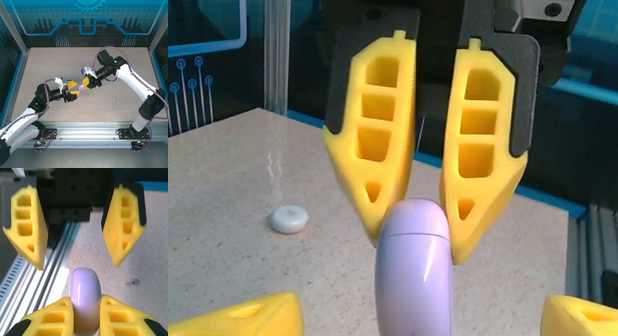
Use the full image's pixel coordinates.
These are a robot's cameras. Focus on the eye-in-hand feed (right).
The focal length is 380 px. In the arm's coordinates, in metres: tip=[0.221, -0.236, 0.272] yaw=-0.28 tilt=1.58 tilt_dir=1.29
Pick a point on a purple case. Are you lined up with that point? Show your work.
Purple case: pixel (415, 288)
Spot straight below the gripper: (421, 314)
Gap right in the picture ≈ -0.003 m
Gap up in the picture ≈ 0.003 m
Picture right, in the arm's axes = (cos(yaw), sin(yaw)) = (cos(-0.28), sin(-0.28)) = (0.961, -0.276)
Picture up, in the arm's axes = (-sin(yaw), cos(yaw)) = (0.276, 0.961)
Move = gap right × picture right + gap up × picture up = -0.003 × (0.961, -0.276) + 0.003 × (0.276, 0.961) = (-0.002, 0.004) m
Goal = tip + move = (0.221, -0.236) + (-0.002, 0.004) = (0.219, -0.232) m
Distance to move = √((-0.002)² + 0.004²) = 0.004 m
Lined up (within 0.02 m)? 0.004 < 0.02, so yes
